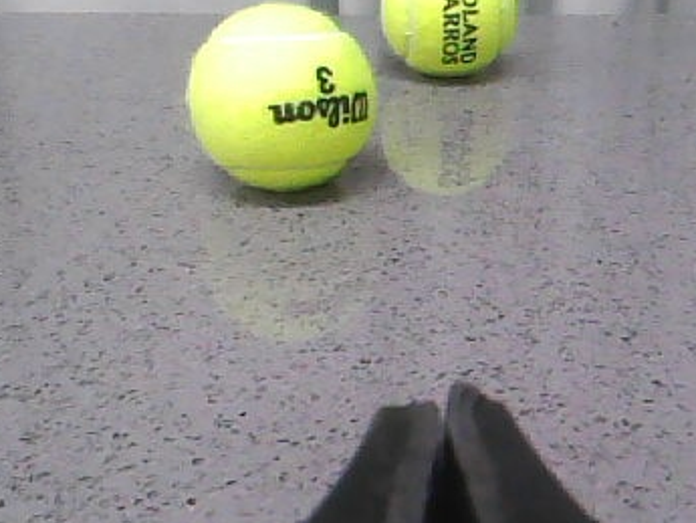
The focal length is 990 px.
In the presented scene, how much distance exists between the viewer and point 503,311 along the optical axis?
0.298 metres

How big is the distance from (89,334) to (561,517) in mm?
230

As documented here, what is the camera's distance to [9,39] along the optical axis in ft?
1.923

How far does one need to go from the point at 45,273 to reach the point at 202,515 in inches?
5.26

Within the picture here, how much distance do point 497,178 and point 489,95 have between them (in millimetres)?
110

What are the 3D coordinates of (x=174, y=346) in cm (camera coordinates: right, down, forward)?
(-4.8, 2.4, 28.6)

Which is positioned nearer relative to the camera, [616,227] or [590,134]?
[616,227]

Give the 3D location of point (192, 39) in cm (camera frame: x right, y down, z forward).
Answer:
(-8.9, -12.8, 58.2)

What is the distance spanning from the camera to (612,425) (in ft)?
0.810

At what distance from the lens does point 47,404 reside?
0.264 metres

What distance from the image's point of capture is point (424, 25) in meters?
0.479

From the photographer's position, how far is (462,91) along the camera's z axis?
49.3 cm

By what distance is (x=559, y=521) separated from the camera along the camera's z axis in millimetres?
82

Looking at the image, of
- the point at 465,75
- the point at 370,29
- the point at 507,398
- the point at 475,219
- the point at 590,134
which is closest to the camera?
the point at 507,398

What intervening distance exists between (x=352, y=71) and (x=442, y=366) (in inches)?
5.11

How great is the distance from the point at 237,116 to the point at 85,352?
0.336 ft

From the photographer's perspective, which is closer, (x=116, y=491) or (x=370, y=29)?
(x=116, y=491)

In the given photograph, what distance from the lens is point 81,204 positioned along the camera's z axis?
14.82 inches

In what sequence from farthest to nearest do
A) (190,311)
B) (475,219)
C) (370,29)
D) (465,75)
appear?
1. (370,29)
2. (465,75)
3. (475,219)
4. (190,311)

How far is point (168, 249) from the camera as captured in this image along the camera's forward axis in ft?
1.118

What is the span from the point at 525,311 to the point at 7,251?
6.83 inches

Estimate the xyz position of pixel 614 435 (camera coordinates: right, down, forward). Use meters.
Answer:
(0.066, 0.043, 0.243)

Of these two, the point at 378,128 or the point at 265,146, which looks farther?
the point at 378,128
